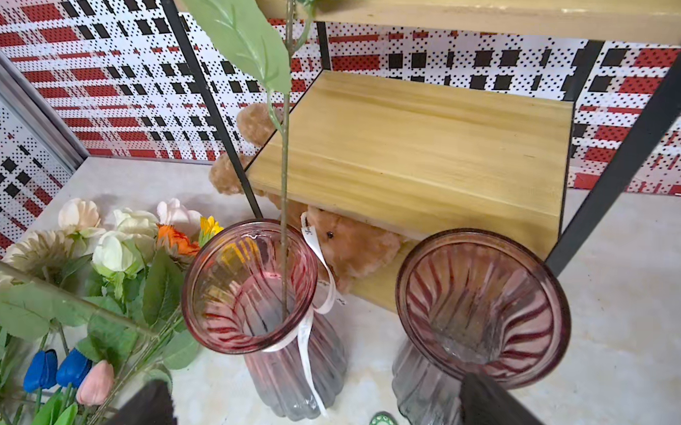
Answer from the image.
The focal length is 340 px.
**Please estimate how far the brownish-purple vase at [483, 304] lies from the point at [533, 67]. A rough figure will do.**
34 cm or so.

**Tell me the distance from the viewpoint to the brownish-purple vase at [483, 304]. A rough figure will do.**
The depth is 26 cm.

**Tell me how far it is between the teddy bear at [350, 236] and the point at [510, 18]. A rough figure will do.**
26 cm

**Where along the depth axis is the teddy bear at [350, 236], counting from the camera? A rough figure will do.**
Close to 39 cm.

